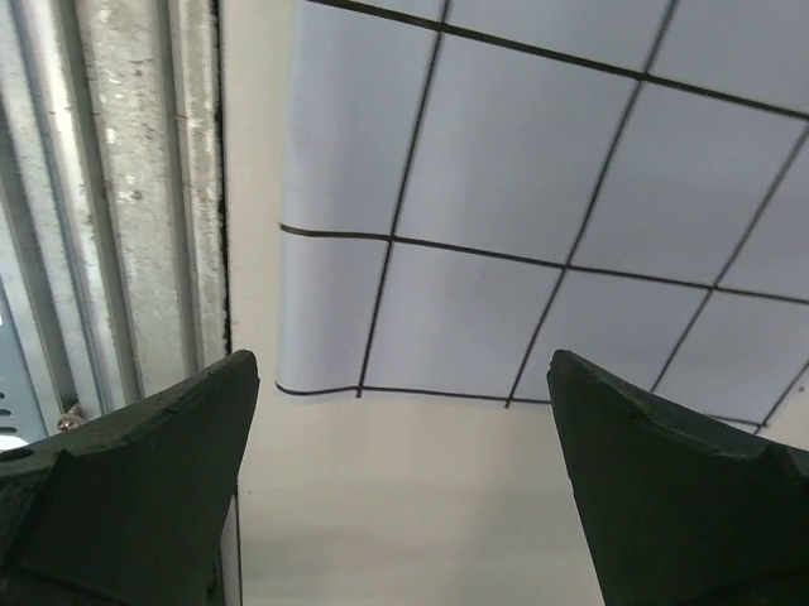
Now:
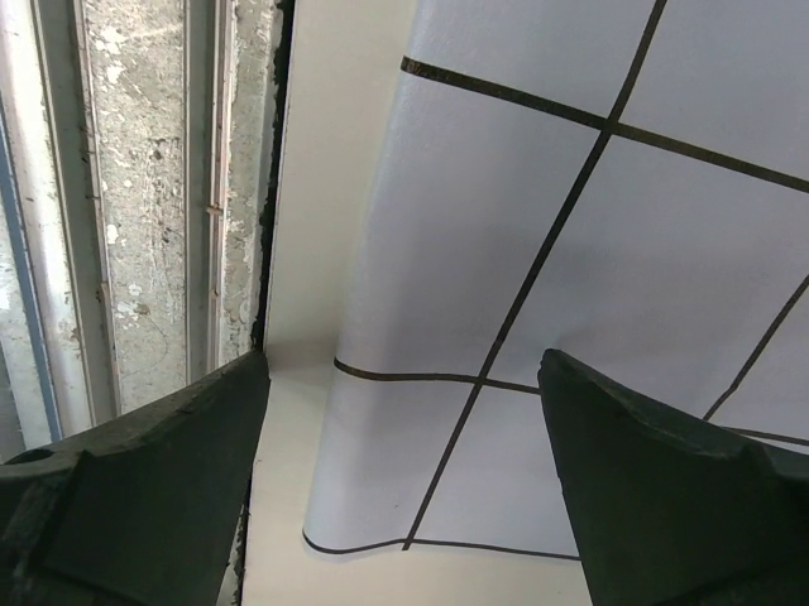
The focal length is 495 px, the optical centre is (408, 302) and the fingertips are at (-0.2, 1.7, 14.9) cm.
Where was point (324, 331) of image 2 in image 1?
[270, 200]
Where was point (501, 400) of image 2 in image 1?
[410, 255]
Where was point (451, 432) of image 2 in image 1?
[377, 286]
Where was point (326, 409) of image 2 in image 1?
[281, 266]
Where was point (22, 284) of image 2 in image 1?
[51, 179]
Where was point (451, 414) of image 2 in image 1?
[374, 270]
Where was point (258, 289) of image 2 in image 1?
[219, 173]
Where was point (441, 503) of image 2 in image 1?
[383, 353]
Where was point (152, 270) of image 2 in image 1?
[142, 163]
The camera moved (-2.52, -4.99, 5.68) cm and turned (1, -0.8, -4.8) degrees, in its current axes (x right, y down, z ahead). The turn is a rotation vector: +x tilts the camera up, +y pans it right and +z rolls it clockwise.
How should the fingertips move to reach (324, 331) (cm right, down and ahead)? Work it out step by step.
Match in image 1: (270, 200)
Lens distortion: small
Without the rotation = (270, 200) rotated by (-1, 0.8, 4.8) degrees = (286, 199)
Parallax in y = 199 - 331 = -132 px
Pixels from centre = 199 - 302 = -103 px
Depth = (focal length * move down - pixels from centre * move ahead) / parallax = (495 * (-4.99) - (-103) * 5.68) / (-132) = (-2470.05 - (-585.04)) / (-132) = -1885.01 / (-132) = 14.3 cm
Right of the camera = (x - centre x) * depth / focal length = (324 - 408) * 14.3 / 495 = -2.4 cm
Down from the camera = (y - centre y) * depth / focal length = (331 - 302) * 14.3 / 495 = 0.8 cm
From the fingertips = (right, down, depth) - fingertips = (-2.4, 0.8, 14.3) - (-0.2, 1.7, 14.9) = (-2.2, -0.9, -0.6) cm
Between the fingers? maybe
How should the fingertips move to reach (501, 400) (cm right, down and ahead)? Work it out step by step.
Match in image 1: (410, 255)
Lens distortion: small
Without the rotation = (410, 255) rotated by (-1, 0.8, 4.8) degrees = (420, 264)
Parallax in y = 264 - 400 = -136 px
Pixels from centre = 264 - 302 = -38 px
Depth = (focal length * move down - pixels from centre * move ahead) / parallax = (495 * (-4.99) - (-38) * 5.68) / (-136) = (-2470.05 - (-215.84)) / (-136) = -2254.21 / (-136) = 16.6 cm
Right of the camera = (x - centre x) * depth / focal length = (501 - 408) * 16.6 / 495 = 3.1 cm
Down from the camera = (y - centre y) * depth / focal length = (400 - 302) * 16.6 / 495 = 3.3 cm
From the fingertips = (right, down, depth) - fingertips = (3.1, 3.3, 16.6) - (-0.2, 1.7, 14.9) = (3.3, 1.6, 1.7) cm
Between the fingers? no
